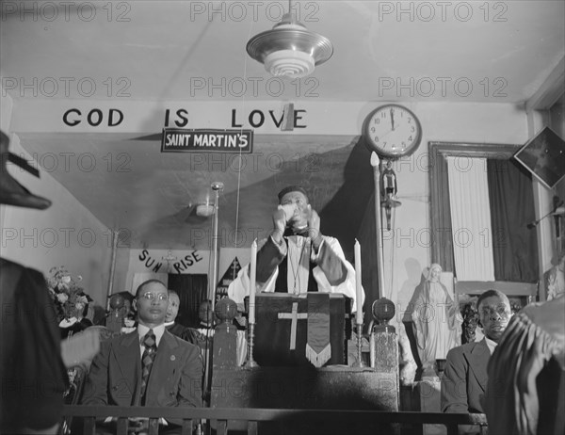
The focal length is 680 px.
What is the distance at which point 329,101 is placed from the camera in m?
8.14

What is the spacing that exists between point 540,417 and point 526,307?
440mm

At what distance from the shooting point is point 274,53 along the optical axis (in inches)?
208

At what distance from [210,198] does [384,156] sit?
3752mm

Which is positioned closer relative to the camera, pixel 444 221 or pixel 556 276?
pixel 556 276

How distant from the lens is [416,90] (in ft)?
25.9

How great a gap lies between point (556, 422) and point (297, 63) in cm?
350

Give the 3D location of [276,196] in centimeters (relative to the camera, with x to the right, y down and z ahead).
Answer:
(-10, -33, 1071)

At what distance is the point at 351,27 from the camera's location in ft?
21.9

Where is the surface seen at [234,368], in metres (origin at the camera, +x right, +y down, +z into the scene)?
(-0.25, 0.79, 3.57)

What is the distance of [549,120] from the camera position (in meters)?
7.91

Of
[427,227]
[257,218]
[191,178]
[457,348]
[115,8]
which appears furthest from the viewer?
[257,218]

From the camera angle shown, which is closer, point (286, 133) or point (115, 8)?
point (115, 8)

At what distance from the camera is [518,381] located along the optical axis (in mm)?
2646

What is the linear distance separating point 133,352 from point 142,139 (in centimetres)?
454

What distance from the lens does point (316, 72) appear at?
750 centimetres

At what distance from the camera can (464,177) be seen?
312 inches

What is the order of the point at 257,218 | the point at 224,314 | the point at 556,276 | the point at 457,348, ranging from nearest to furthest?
the point at 556,276
the point at 224,314
the point at 457,348
the point at 257,218

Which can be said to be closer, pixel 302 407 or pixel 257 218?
pixel 302 407

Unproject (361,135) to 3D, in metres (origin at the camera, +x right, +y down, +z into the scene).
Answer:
(0.93, -0.97, 8.02)

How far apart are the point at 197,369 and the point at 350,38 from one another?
4.01 meters

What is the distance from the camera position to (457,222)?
7.81 meters

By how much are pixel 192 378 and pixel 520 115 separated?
18.5 ft
